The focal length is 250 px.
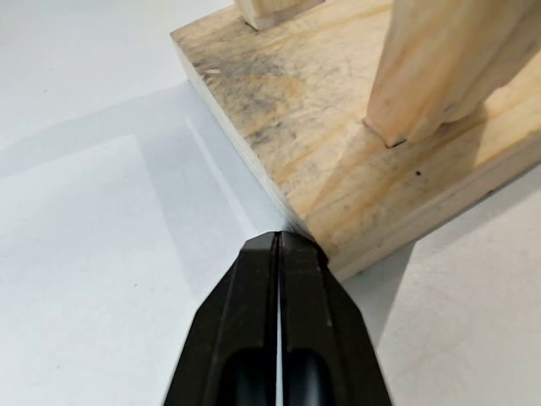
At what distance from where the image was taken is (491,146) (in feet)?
0.257

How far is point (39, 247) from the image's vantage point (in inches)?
4.66

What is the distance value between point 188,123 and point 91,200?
65 millimetres

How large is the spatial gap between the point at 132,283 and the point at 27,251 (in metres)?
0.059

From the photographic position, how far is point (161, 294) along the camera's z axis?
10.2cm

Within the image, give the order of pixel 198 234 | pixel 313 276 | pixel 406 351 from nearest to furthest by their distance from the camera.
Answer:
pixel 313 276 → pixel 406 351 → pixel 198 234

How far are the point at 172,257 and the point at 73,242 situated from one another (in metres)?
0.050

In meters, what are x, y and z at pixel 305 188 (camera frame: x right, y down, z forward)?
(0.010, -0.011, 0.083)

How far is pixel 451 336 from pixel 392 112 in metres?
0.076

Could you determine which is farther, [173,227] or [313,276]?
[173,227]

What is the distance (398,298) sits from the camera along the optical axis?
3.65 inches

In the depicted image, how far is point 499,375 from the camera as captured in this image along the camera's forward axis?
7.9 cm

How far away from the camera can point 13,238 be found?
0.401 ft

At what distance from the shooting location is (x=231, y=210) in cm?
11.7

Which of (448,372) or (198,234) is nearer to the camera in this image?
(448,372)

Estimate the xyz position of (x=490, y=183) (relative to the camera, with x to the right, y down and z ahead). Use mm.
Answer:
(73, -13, 87)

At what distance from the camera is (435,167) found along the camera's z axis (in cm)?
7.9

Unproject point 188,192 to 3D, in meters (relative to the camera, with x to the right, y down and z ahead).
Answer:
(-0.043, -0.014, 0.124)

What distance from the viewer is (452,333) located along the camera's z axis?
8.6 cm

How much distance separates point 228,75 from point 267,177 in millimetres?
58

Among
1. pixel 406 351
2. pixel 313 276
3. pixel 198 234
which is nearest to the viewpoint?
pixel 313 276

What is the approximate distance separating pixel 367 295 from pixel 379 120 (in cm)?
6.1

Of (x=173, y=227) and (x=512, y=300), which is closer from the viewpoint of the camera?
(x=512, y=300)
